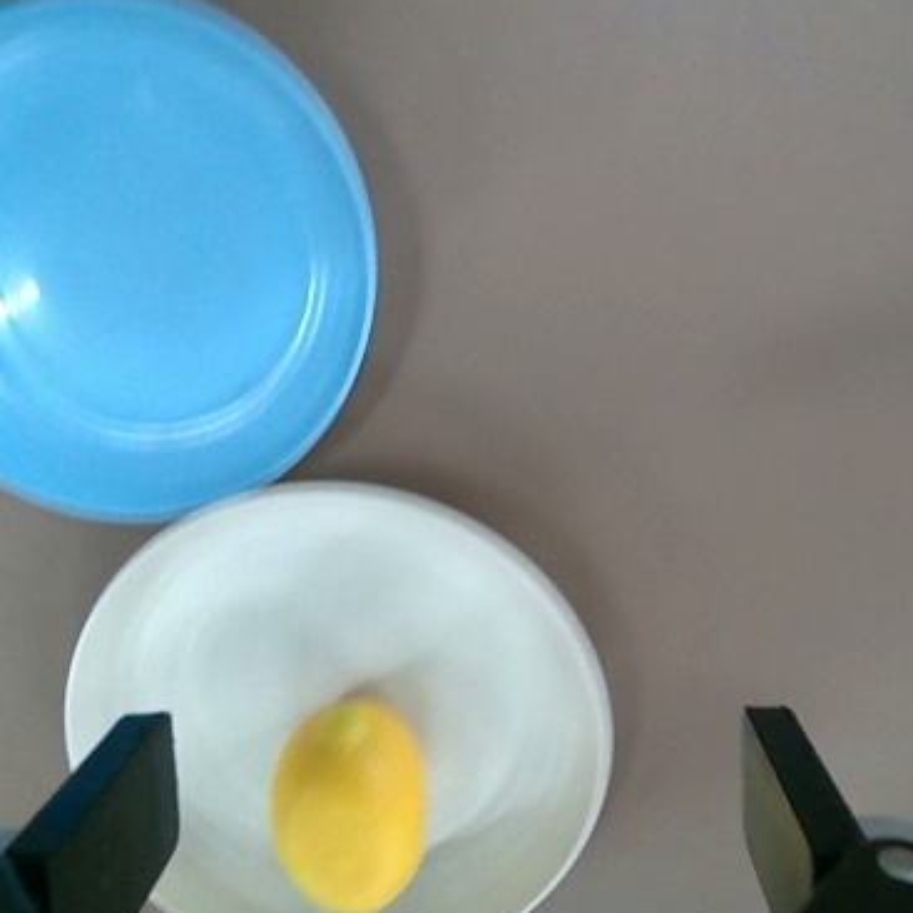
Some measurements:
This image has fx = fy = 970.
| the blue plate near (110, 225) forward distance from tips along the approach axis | 219 mm |
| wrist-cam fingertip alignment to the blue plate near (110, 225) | left: 146 mm; up: 94 mm |
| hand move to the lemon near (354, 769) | left: 53 mm; down: 117 mm; forward: 198 mm |
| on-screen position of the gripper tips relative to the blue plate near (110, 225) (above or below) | below |
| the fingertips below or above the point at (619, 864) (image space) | above |
